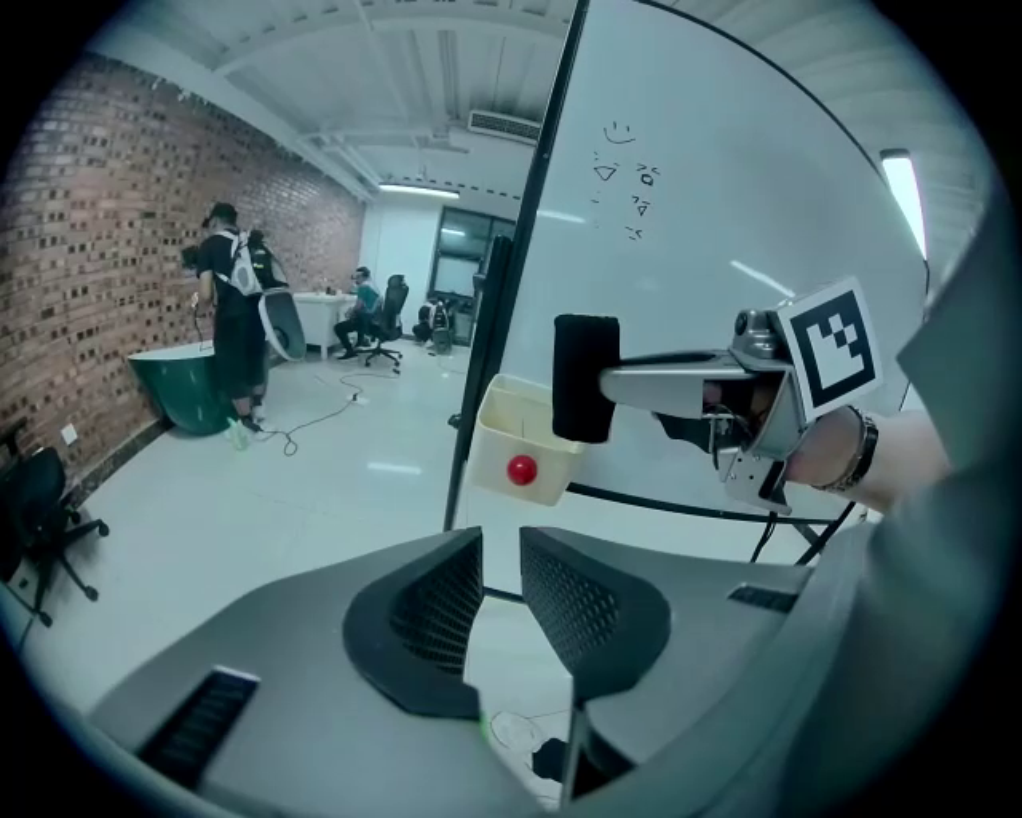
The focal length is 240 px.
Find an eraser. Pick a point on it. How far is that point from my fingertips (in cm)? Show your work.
Where the fingertips would meet: pixel (524, 515), depth ≈ 11.0 cm
Eraser: pixel (583, 376), depth ≈ 18.1 cm
Ahead = object depth - fingertip depth = 18.1 - 11.0 = 7.1 cm
Right of the fingertips ≈ 5.0 cm
Down from the fingertips ≈ -7.5 cm
Total distance = sqrt(ahead^2 + right^2 + down^2) = sqrt(7.1^2 + 5.0^2 + (-7.5)^2) = 11.5 cm
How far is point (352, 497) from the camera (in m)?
1.13
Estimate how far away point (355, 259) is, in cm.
333.4
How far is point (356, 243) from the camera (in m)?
3.30
